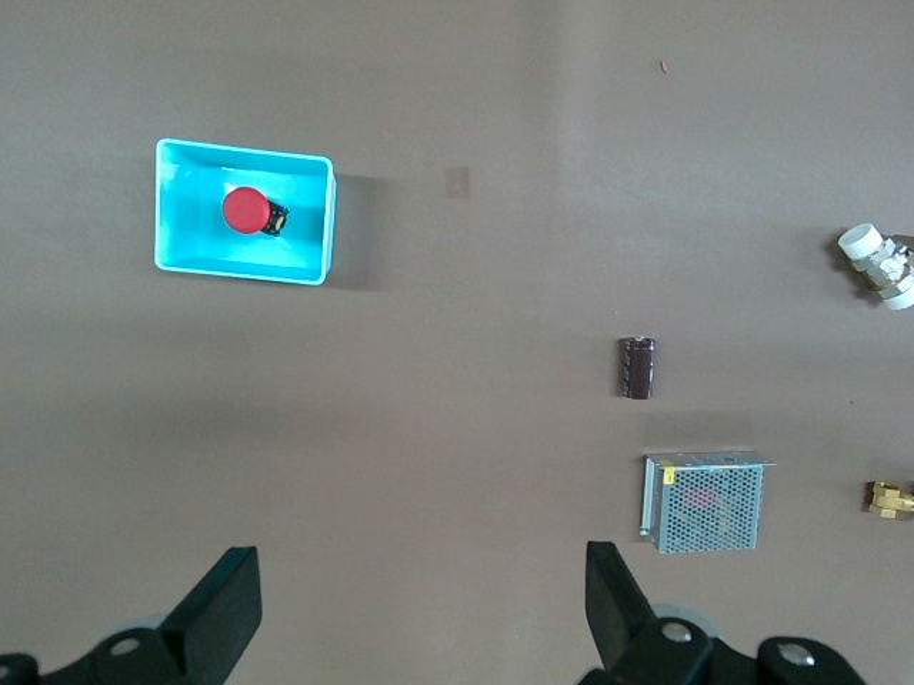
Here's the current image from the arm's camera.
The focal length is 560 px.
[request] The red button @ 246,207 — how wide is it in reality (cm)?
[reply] I'd put it at 3.7 centimeters.
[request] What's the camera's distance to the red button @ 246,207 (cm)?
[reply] About 44.3 centimeters from the camera.
